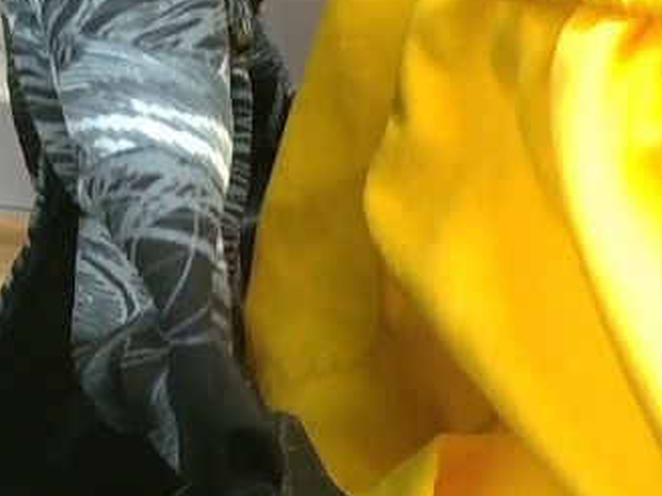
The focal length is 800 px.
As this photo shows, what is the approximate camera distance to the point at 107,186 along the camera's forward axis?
0.416ft

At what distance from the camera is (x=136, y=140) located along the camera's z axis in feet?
0.426

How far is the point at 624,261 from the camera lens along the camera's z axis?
0.438ft

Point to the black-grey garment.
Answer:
[112, 103]

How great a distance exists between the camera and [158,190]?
0.411 feet

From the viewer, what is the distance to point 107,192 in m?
0.126
